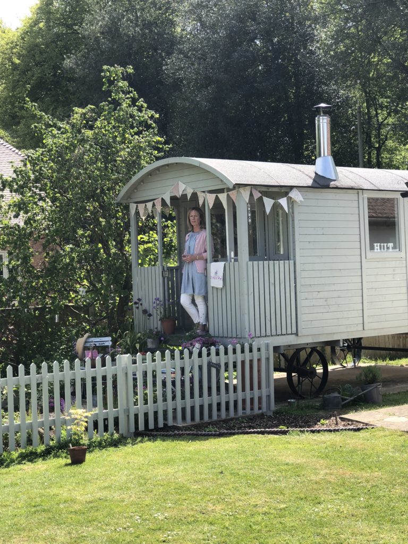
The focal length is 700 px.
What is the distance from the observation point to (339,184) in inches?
454

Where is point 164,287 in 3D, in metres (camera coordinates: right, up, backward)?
(-0.71, -0.28, -12.66)

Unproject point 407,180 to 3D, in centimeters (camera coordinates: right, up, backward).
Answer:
(369, 165, -1273)

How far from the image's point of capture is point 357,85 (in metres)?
29.0

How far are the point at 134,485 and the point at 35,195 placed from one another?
892 centimetres

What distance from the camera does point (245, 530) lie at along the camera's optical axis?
4969mm

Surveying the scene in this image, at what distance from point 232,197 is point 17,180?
5.03m

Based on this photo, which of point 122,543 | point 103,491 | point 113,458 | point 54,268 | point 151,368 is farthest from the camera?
point 54,268

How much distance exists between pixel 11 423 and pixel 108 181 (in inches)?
280

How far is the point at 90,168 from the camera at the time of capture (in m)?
13.9

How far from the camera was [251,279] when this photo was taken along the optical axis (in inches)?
413

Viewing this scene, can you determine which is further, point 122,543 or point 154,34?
point 154,34

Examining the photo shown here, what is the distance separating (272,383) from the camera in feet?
32.9

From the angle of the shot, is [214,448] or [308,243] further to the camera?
[308,243]

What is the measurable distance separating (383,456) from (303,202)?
17.0 ft

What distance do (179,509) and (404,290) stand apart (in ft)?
27.0

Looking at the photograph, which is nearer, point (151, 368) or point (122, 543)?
point (122, 543)

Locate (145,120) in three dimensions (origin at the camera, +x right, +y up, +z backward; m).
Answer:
(-1.27, 3.31, -15.30)

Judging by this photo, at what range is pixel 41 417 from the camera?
9281 mm

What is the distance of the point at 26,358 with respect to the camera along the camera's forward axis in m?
13.5

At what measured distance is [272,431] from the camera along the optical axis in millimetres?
8453

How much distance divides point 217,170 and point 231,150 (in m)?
18.0

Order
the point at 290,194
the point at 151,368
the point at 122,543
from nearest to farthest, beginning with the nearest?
the point at 122,543, the point at 151,368, the point at 290,194
